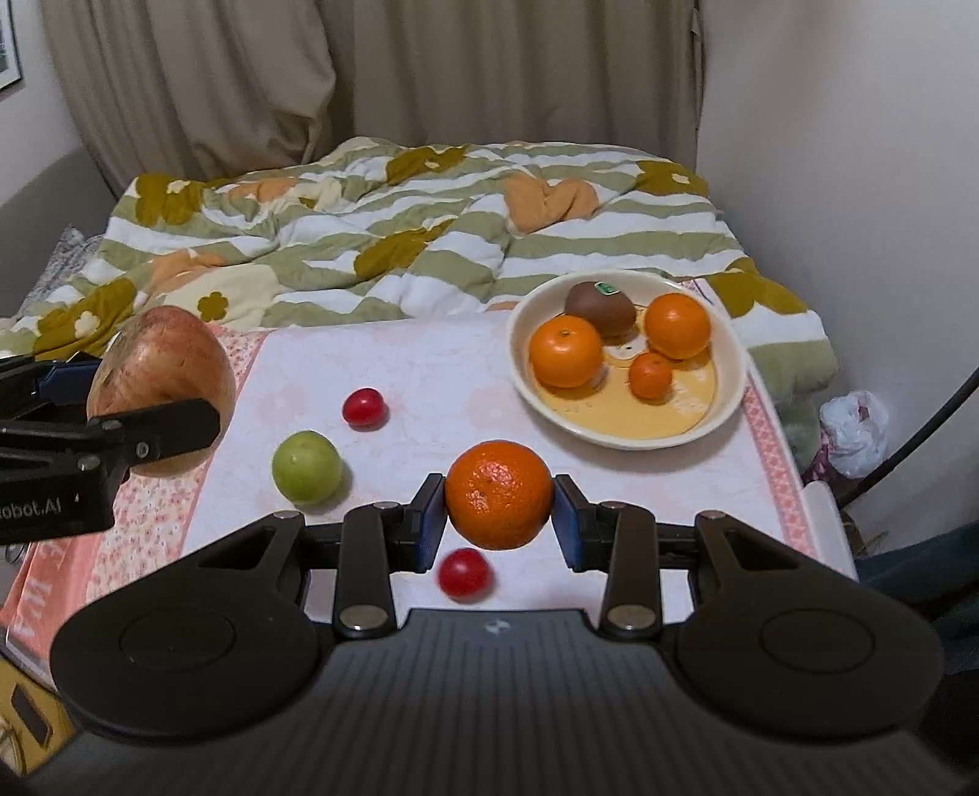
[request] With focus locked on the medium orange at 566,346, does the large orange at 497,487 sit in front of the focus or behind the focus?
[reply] In front of the focus
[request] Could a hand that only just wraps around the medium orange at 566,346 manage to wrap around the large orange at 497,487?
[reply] Yes
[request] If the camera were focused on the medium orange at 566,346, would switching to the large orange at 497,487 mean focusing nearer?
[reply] Yes
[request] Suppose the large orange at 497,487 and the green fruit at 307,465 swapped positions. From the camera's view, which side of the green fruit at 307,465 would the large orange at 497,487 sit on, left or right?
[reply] Left
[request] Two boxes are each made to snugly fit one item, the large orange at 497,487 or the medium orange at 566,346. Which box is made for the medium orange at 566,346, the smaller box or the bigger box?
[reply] The bigger box
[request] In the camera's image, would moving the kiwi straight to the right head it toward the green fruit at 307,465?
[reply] No
